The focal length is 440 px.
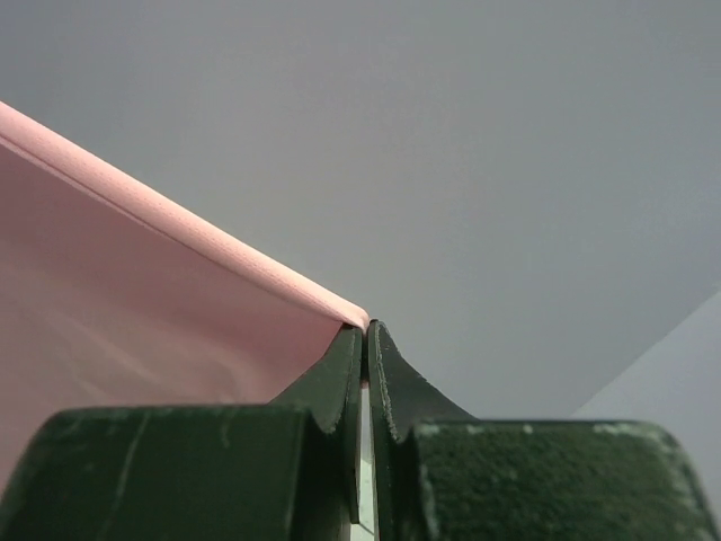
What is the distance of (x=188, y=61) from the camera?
0.646m

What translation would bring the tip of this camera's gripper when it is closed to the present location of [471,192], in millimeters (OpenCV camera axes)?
(144, -138, 473)

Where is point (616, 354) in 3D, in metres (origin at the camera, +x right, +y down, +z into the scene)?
(0.375, 0.117, 0.667)

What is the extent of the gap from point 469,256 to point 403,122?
216 mm

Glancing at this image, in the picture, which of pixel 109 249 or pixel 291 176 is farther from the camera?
pixel 291 176

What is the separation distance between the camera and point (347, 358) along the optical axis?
0.350 feet

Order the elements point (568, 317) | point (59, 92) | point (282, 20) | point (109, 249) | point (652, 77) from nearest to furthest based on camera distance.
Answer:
1. point (109, 249)
2. point (652, 77)
3. point (282, 20)
4. point (568, 317)
5. point (59, 92)

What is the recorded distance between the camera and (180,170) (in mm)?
729

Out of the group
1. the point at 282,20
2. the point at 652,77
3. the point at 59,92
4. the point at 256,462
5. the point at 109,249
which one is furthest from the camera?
the point at 59,92

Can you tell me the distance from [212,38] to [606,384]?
0.777 metres

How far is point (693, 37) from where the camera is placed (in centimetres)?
48.9

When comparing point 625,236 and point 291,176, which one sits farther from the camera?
point 291,176

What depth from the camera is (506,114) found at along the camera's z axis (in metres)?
0.569

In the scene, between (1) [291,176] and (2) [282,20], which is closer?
(2) [282,20]

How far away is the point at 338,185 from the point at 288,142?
97 millimetres

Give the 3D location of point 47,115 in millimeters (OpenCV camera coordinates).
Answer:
(-551, -278, 750)

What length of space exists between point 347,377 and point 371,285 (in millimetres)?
634

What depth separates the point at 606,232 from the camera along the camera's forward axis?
59.9 centimetres

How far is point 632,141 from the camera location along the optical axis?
54.4 centimetres

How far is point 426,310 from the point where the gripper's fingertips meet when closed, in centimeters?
58.1

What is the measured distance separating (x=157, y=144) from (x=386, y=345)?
73.7 centimetres

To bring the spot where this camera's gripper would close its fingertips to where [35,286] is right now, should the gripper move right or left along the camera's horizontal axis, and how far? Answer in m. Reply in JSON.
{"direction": "left", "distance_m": 0.129}

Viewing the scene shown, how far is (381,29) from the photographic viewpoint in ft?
1.846

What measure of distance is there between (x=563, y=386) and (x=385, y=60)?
0.562 m

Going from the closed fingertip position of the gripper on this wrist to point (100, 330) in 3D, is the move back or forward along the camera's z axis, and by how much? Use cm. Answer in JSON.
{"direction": "forward", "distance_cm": 3.2}

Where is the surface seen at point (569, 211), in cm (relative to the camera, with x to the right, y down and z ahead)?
(27.2, -9.0, 59.9)

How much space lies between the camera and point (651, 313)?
0.627 m
